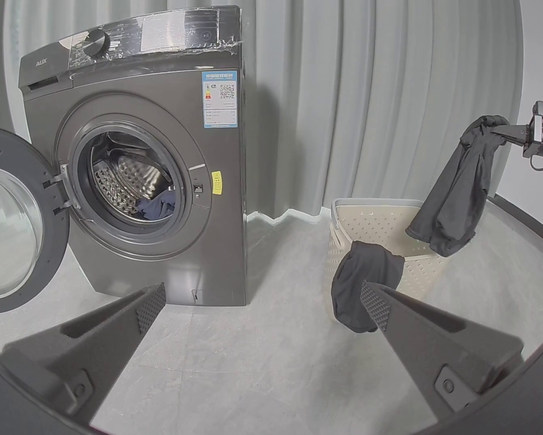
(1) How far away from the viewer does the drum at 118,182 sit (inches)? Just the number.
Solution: 25.9
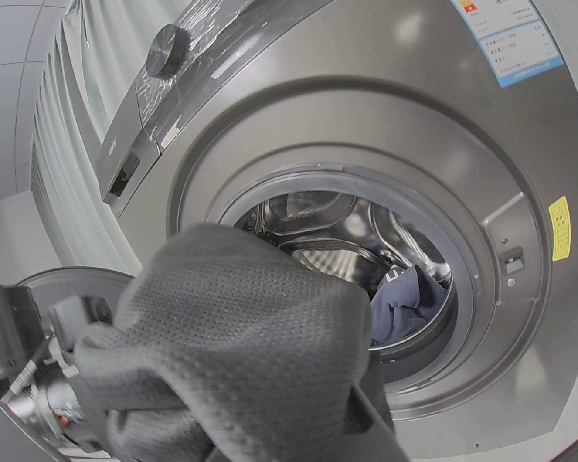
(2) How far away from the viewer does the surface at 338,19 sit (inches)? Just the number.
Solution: 4.9
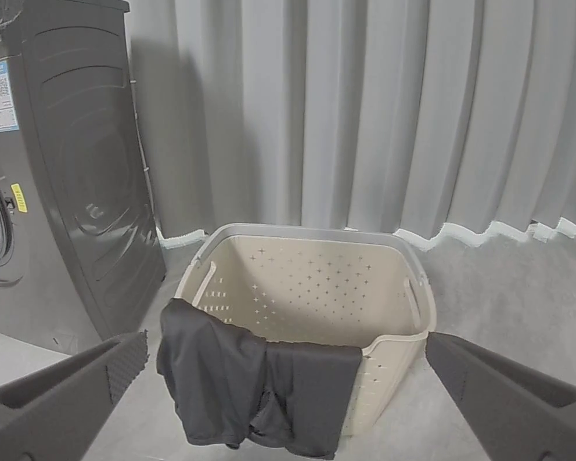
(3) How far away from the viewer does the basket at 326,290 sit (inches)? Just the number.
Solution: 26.2
